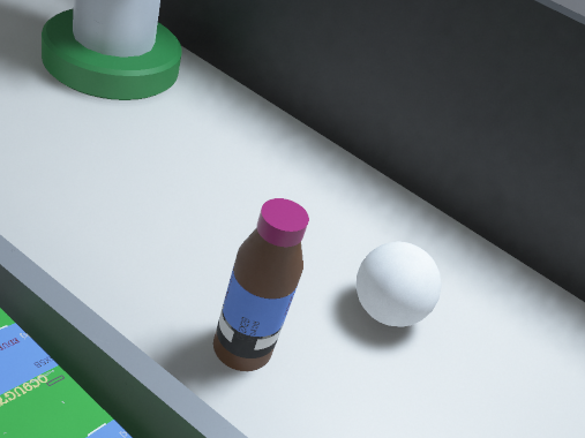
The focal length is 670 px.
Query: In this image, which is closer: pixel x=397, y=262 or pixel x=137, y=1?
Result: pixel x=397, y=262
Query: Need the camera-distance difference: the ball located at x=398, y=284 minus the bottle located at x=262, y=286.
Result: 8.0cm
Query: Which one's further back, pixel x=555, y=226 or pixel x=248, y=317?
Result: pixel x=555, y=226
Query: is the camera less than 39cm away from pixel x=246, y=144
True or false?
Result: false
